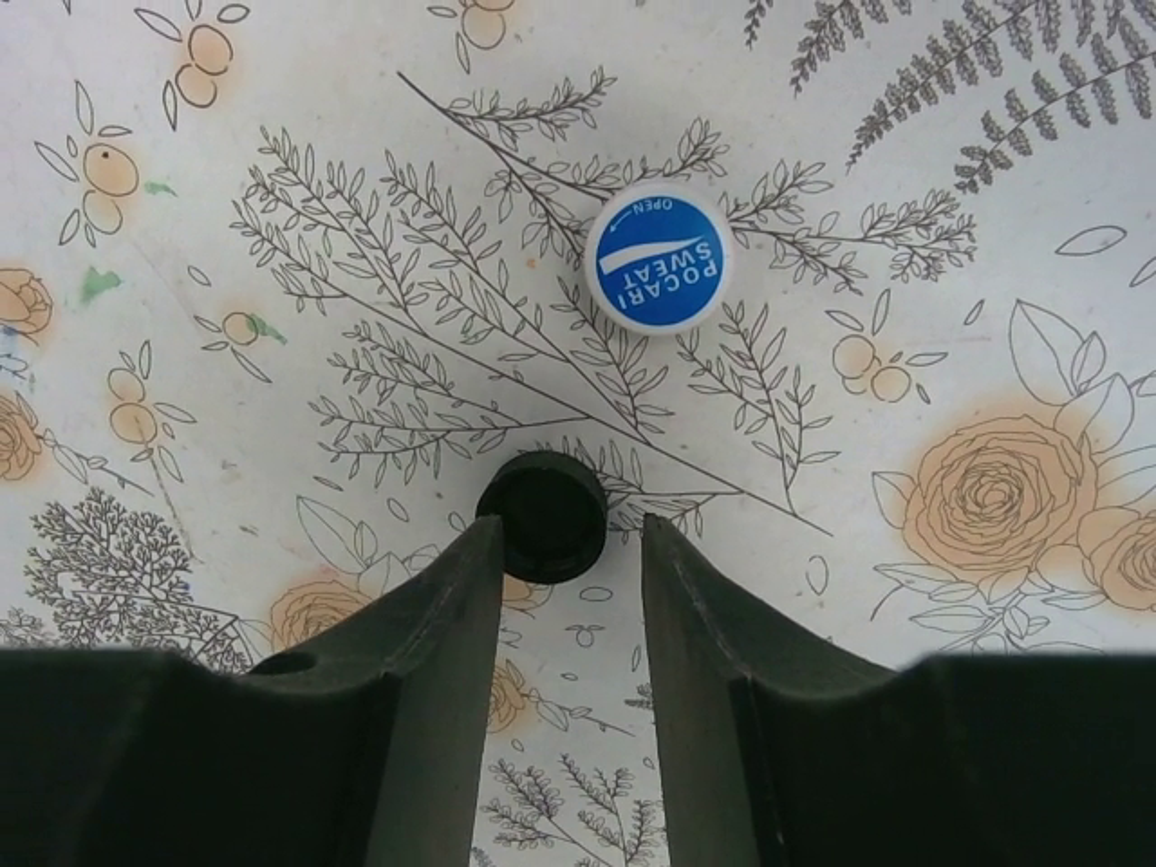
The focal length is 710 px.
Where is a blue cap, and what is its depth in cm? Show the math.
Position in the image: (658, 257)
Edge pixels: (657, 188), (657, 331)
Size in the image = 331 - 188 = 143 px
Actual size ~ 2.7 cm
Depth = focal length * actual size / size in the image = 710 * 2.7 / 143 = 13.4 cm
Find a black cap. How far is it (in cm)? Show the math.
Position in the image: (542, 512)
Edge pixels: (515, 458), (579, 575)
Size in the image = sqrt((579 - 515)**2 + (575 - 458)**2) = 133 px
Actual size ~ 3.2 cm
Depth = focal length * actual size / size in the image = 710 * 3.2 / 133 = 17.1 cm
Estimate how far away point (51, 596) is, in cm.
20.3
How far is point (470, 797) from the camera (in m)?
0.107
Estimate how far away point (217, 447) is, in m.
0.179
